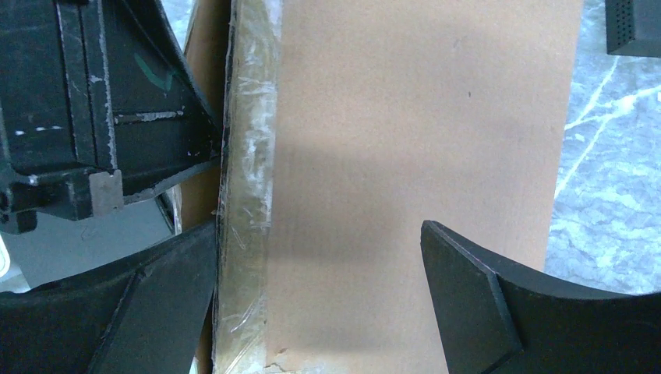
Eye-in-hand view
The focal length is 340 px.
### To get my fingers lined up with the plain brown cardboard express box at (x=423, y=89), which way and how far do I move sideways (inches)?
Right 1.9 in.

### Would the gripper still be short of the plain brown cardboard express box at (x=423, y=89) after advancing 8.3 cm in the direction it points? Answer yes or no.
No.

